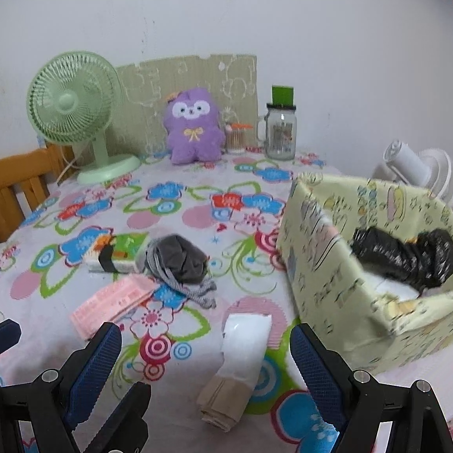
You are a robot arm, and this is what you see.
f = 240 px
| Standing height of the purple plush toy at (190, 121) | 15.8 centimeters |
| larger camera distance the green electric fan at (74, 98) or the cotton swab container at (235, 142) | The cotton swab container |
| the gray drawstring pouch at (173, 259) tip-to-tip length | 7.6 centimeters |
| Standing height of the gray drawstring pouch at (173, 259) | 5.0 centimeters |
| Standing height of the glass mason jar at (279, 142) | 13.1 centimeters |
